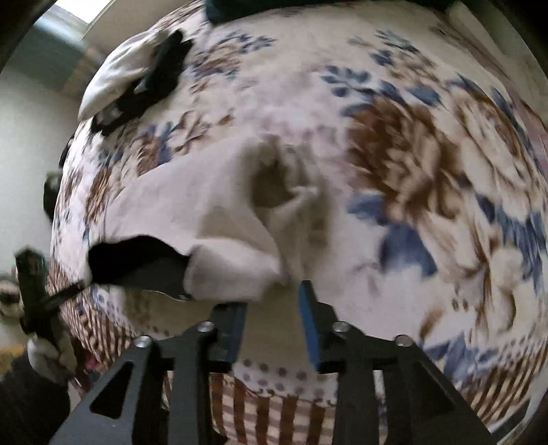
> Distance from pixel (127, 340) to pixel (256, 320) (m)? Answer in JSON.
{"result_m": 0.265}
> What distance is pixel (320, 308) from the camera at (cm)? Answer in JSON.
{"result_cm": 9.0}
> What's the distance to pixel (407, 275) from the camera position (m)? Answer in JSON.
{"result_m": 0.160}
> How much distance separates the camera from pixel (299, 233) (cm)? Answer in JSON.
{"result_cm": 18.6}
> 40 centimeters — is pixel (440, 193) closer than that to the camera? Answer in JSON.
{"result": true}
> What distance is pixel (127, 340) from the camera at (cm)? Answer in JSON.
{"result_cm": 27.1}
